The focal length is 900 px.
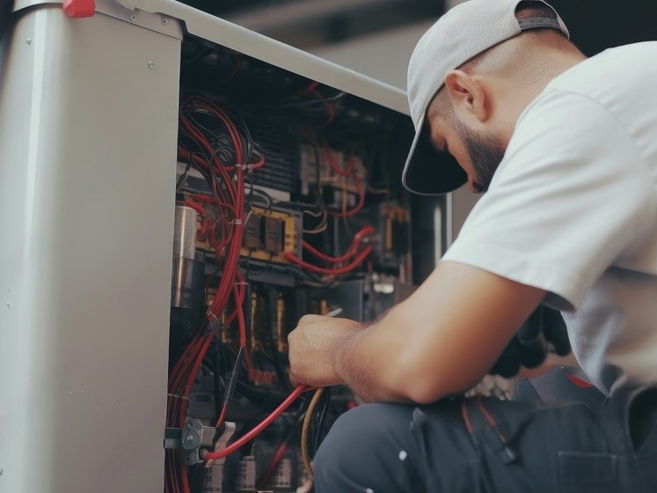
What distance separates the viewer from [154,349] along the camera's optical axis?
1.28 m

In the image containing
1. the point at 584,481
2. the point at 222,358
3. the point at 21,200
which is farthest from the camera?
the point at 222,358

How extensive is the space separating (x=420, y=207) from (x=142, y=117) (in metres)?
0.88

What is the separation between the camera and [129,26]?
1.31 metres

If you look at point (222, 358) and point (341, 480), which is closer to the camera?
point (341, 480)

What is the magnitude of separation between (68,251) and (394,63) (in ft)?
3.11

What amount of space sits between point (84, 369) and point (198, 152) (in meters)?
0.50

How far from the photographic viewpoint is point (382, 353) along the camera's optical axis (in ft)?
3.10

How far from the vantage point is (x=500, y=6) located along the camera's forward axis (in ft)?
4.10

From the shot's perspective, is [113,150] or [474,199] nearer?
[113,150]

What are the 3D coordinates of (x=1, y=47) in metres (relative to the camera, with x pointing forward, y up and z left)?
(1.29, 0.28, 0.46)

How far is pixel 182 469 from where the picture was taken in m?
1.38

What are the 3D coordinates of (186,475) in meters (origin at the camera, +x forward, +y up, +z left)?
(1.39, -0.35, 0.22)

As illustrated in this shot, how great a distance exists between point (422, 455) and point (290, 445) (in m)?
0.81

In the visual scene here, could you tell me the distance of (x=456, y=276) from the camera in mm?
888

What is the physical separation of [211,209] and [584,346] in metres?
0.74

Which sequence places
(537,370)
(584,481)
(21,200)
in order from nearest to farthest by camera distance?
(584,481) < (21,200) < (537,370)

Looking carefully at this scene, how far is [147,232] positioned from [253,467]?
511mm

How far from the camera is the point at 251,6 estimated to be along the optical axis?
175 cm

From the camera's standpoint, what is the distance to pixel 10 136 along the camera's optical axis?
1.25m

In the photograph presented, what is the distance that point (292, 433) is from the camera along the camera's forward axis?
1682mm

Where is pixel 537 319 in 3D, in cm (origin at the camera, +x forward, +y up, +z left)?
(171, -14, -40)

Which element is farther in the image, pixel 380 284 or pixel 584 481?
pixel 380 284
